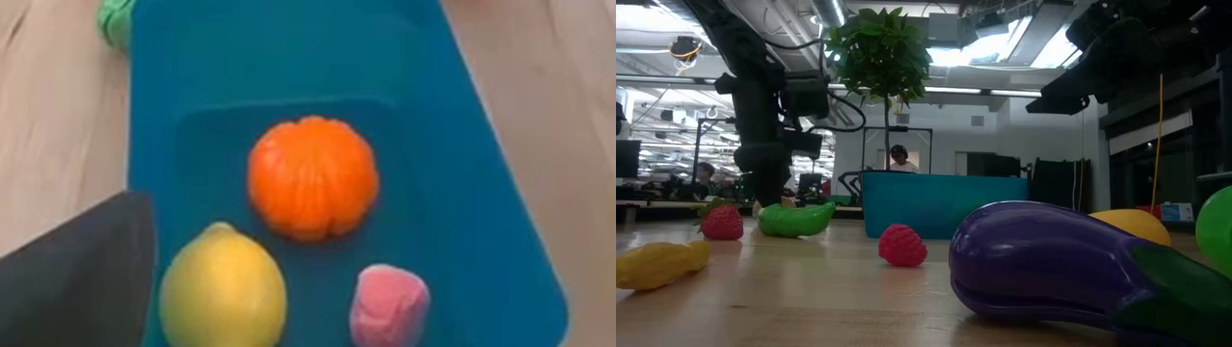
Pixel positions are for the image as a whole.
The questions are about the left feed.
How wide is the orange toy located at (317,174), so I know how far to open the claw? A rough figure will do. 5 centimetres
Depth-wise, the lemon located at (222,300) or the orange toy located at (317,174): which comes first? the lemon
